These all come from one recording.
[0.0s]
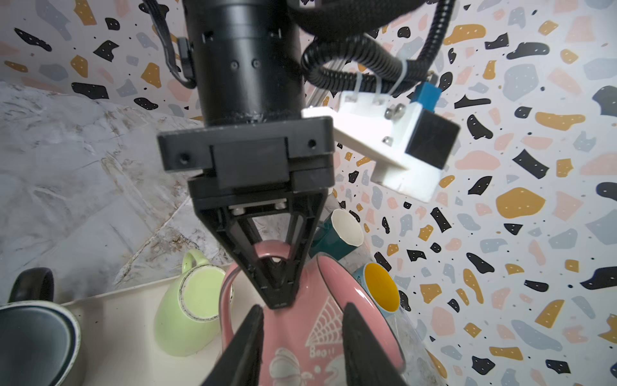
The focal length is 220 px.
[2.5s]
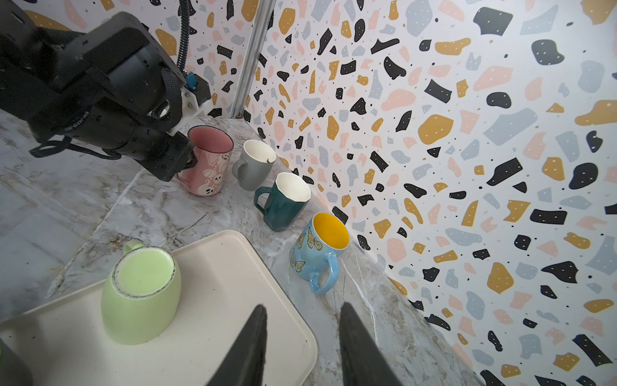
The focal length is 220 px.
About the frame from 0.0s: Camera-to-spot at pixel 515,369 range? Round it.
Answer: 42 centimetres
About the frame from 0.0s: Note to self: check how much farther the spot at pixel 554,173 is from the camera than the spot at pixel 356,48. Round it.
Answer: 29 centimetres
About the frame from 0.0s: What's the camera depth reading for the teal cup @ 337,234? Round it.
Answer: 41 centimetres
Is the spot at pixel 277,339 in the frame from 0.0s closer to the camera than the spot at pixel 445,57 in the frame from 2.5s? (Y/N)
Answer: Y
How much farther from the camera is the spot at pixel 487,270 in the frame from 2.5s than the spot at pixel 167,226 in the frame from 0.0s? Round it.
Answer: 10 centimetres
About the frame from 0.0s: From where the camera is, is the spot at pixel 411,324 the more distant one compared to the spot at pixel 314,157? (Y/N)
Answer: Y
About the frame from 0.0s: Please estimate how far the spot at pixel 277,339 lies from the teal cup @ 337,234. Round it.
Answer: 29 centimetres
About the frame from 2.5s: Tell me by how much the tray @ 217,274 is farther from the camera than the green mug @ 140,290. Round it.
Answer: 15 centimetres
